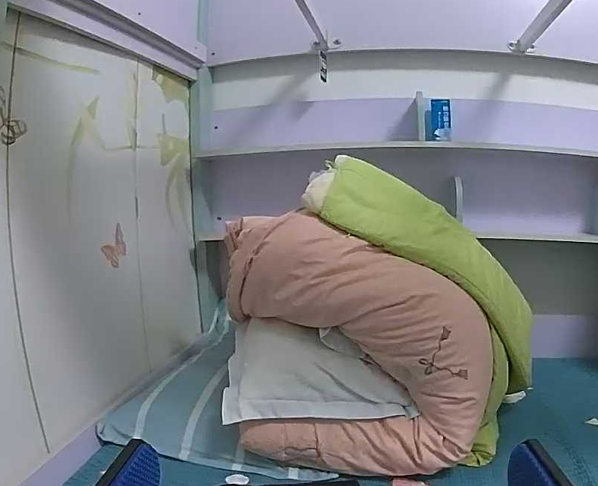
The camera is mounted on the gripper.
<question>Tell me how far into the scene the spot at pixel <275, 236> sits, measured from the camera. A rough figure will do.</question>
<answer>I'd estimate 34 inches.</answer>
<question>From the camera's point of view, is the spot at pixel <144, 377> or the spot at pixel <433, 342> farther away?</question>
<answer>It's the spot at pixel <144, 377>.</answer>
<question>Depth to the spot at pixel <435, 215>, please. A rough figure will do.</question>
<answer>I'd estimate 38 inches.</answer>
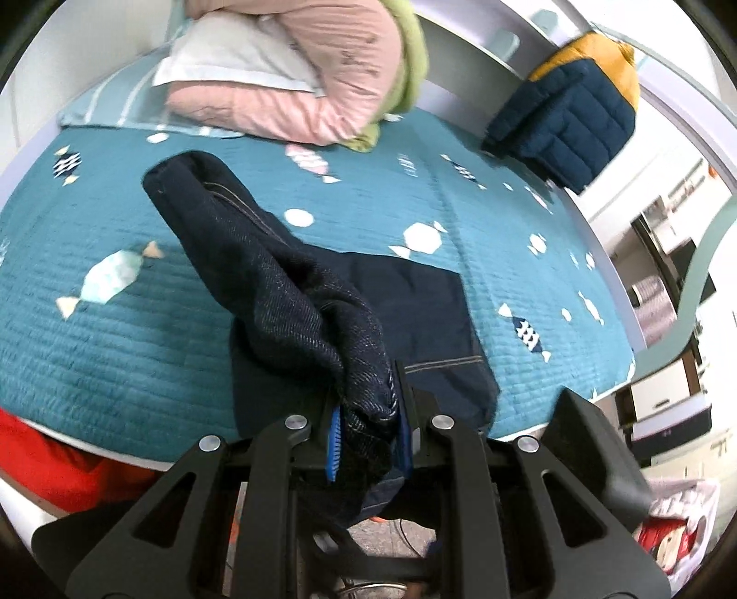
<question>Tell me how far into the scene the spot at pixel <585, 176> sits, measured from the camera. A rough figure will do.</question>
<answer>I'd estimate 34 inches.</answer>
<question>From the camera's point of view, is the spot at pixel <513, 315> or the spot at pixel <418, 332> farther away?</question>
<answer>It's the spot at pixel <513, 315>.</answer>
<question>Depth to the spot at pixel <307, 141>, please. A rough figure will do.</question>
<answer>I'd estimate 20 inches.</answer>
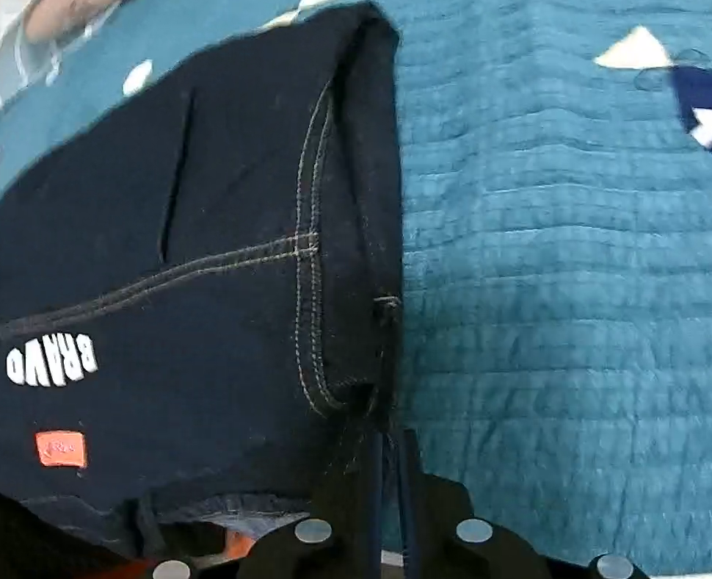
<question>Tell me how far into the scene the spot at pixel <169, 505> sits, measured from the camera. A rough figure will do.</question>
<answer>I'd estimate 8 inches.</answer>
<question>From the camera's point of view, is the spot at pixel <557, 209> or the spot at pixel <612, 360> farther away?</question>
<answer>It's the spot at pixel <557, 209>.</answer>
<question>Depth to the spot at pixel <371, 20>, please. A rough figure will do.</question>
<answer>I'd estimate 8 inches.</answer>
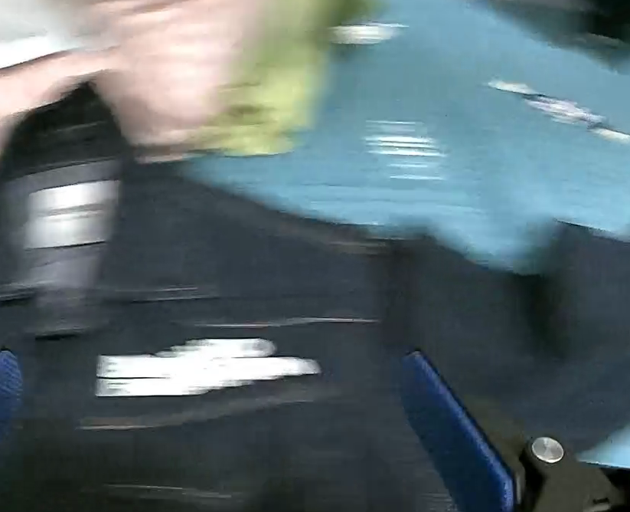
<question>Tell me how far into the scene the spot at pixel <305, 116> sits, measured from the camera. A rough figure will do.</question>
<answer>I'd estimate 19 inches.</answer>
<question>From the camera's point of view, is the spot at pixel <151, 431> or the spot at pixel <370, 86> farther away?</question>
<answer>It's the spot at pixel <370, 86>.</answer>
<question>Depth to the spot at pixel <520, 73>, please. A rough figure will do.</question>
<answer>I'd estimate 24 inches.</answer>
